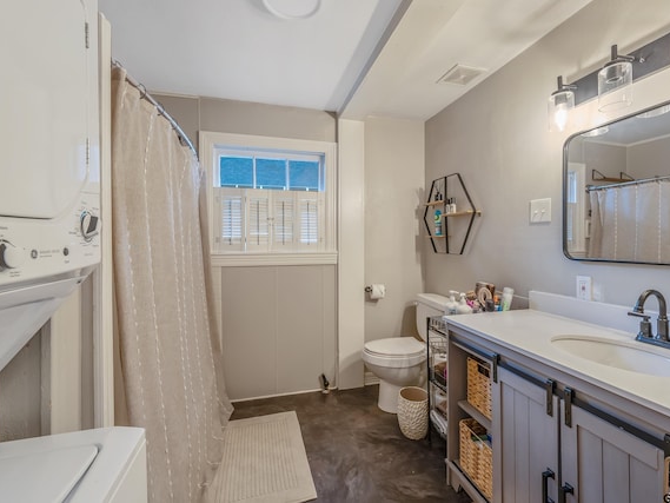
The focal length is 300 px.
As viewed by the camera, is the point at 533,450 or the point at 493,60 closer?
the point at 533,450

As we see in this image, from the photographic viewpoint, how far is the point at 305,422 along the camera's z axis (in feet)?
6.61

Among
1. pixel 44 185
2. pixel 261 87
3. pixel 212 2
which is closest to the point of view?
pixel 44 185

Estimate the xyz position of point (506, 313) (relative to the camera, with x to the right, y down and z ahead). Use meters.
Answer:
(0.86, 0.31, 1.50)

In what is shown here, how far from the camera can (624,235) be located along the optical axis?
4.09 feet

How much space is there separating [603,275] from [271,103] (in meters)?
2.31

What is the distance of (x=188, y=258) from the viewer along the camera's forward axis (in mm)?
1564

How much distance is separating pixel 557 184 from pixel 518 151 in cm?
32

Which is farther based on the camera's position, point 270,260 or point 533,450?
point 270,260

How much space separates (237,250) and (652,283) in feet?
7.49

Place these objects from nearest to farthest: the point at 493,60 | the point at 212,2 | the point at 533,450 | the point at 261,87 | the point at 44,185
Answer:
the point at 44,185 → the point at 533,450 → the point at 212,2 → the point at 493,60 → the point at 261,87

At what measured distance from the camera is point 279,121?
7.69 ft

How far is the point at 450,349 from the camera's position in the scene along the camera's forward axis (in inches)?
57.5

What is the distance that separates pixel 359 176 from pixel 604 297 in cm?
170

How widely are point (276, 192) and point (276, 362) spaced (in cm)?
133

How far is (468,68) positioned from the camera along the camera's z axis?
1.83 metres

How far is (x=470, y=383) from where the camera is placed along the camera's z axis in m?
1.43

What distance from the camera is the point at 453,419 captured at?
148 cm

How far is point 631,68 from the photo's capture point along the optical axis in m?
1.17

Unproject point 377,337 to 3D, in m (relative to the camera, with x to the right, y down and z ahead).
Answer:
(0.36, 0.73, 2.53)

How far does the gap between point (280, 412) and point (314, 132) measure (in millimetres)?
2135

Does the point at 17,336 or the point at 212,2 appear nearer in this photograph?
the point at 17,336

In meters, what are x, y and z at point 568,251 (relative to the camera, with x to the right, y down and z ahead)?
(1.12, 0.00, 1.44)
